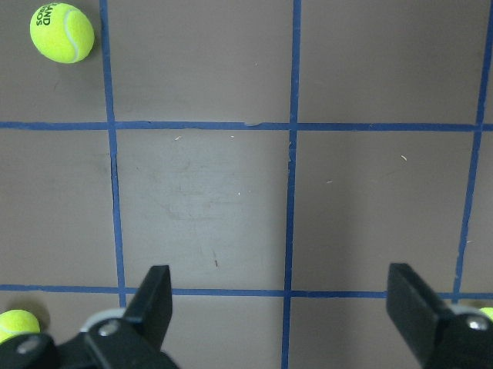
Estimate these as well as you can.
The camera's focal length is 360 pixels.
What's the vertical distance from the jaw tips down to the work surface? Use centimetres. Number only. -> 33.4
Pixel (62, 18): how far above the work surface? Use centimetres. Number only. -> 5.7
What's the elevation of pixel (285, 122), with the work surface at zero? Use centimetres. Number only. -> 0.0
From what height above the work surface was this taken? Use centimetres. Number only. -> 48.2
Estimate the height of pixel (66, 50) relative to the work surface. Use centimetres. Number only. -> 5.1
